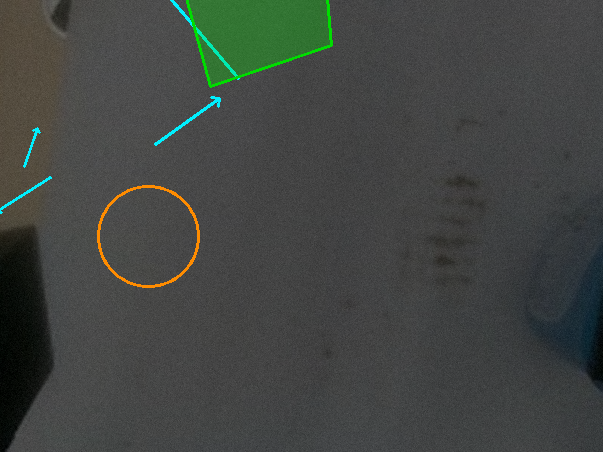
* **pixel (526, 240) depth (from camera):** 36.6 centimeters
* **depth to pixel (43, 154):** 44.9 centimeters
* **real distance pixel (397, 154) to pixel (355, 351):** 11.8 centimeters
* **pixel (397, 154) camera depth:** 37.9 centimeters
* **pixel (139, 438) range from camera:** 41.3 centimeters
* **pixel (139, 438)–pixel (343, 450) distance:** 13.2 centimeters
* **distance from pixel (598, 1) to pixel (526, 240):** 13.2 centimeters
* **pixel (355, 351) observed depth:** 38.5 centimeters
